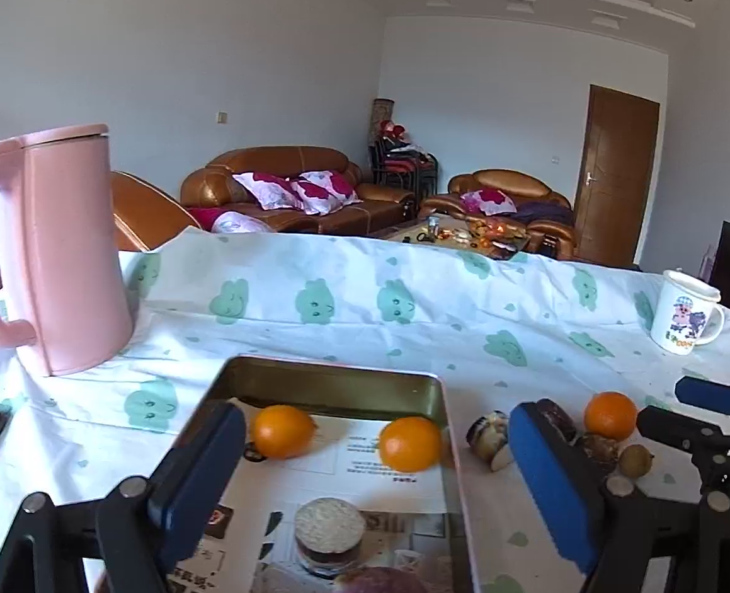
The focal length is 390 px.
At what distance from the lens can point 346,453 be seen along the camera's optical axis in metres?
0.240

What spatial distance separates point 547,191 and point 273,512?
13.499ft

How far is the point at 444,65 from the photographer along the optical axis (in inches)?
157.81

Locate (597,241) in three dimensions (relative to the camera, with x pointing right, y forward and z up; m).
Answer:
(2.651, 3.805, 0.642)

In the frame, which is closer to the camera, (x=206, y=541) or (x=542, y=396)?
(x=206, y=541)

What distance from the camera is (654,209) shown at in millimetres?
3337

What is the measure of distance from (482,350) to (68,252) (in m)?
0.410

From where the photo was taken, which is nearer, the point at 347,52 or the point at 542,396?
the point at 542,396

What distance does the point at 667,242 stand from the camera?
9.590ft

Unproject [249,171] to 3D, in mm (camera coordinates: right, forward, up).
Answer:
(-852, 2637, 920)

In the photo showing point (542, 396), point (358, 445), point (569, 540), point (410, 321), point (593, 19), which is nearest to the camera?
point (569, 540)

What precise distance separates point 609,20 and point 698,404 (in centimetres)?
446.8

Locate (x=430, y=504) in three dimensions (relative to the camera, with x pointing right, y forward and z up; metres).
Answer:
(0.038, 0.202, -0.123)

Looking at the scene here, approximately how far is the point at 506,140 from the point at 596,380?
4318 mm

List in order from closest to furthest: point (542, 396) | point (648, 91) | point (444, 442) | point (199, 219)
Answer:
1. point (444, 442)
2. point (542, 396)
3. point (199, 219)
4. point (648, 91)

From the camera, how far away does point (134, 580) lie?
0.148ft

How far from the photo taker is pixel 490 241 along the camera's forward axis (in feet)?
6.973

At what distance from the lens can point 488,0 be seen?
10.146 ft

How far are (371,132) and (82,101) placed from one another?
3.526 metres

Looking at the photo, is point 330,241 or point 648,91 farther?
point 648,91

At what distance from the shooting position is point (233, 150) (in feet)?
9.076

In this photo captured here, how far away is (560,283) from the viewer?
0.487m

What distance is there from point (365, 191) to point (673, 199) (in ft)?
10.407
